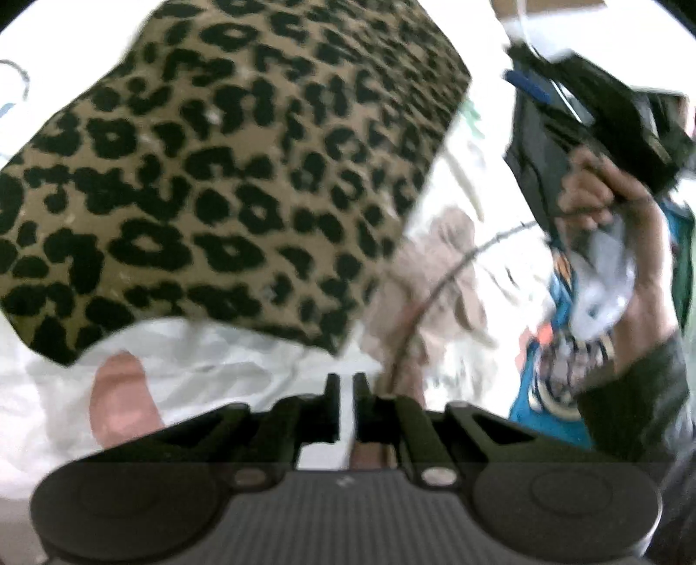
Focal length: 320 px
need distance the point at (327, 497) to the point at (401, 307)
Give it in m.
0.198 m
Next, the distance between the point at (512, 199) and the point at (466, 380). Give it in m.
0.241 m
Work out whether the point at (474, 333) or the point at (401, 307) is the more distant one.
the point at (474, 333)
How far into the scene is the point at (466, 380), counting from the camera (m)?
0.333 m
